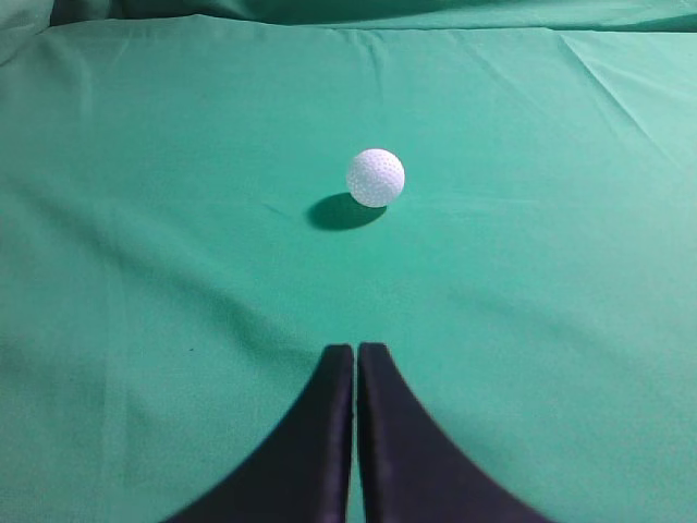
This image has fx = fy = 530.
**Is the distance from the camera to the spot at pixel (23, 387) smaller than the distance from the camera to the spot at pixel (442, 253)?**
Yes.

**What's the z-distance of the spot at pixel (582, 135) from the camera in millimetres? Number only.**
413

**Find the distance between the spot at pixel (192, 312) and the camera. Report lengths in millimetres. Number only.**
279

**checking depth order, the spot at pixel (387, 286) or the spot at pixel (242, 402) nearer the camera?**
spot at pixel (242, 402)

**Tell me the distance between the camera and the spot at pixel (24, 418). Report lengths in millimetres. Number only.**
239

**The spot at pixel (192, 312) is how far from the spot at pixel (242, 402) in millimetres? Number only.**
59

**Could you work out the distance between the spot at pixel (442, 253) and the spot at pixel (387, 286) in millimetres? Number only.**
42

